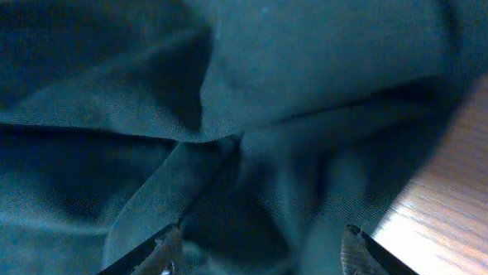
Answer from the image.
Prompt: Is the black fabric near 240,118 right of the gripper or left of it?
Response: left

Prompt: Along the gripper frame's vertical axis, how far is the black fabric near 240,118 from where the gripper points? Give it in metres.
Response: up 0.030 m

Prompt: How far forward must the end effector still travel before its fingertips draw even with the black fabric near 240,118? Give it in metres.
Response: 0.051 m

